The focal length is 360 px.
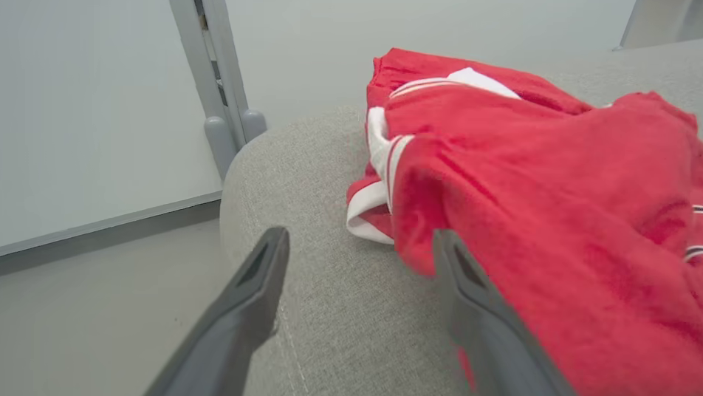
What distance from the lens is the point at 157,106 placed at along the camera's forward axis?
2.014 feet

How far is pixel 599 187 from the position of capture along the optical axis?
0.132 meters

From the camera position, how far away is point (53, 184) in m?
0.615

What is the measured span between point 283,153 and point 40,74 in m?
0.465

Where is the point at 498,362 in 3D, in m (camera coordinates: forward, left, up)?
(0.067, -0.027, -0.031)

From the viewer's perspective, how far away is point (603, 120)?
15.3 cm

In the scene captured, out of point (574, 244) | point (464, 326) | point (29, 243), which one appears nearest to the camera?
point (464, 326)

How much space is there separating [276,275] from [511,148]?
10.3cm

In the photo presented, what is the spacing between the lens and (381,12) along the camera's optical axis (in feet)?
2.175

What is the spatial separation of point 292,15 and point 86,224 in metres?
0.545

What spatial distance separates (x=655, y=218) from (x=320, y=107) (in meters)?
0.643

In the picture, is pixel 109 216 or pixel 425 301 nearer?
pixel 425 301

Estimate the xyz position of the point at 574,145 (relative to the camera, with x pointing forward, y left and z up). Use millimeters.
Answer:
(143, -88, 20)

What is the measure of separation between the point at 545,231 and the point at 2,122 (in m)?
0.746

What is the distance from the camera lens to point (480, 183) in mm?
127

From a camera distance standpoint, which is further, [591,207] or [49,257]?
[49,257]

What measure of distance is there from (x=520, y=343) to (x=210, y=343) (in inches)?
2.37

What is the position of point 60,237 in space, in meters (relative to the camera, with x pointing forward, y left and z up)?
(0.670, 0.557, -0.076)

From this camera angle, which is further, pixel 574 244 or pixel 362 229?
pixel 362 229

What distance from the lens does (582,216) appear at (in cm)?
11.9

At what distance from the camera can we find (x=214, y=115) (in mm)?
659

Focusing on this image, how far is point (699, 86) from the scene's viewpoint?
0.361 meters

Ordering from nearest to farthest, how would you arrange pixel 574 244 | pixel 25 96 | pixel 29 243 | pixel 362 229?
1. pixel 574 244
2. pixel 362 229
3. pixel 25 96
4. pixel 29 243
